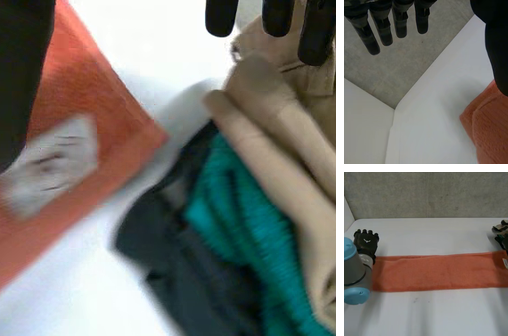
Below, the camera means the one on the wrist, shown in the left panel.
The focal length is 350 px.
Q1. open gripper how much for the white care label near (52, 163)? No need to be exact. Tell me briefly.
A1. Around 3 cm, I'd say.

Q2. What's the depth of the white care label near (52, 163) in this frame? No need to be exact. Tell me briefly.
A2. 20 cm, roughly.

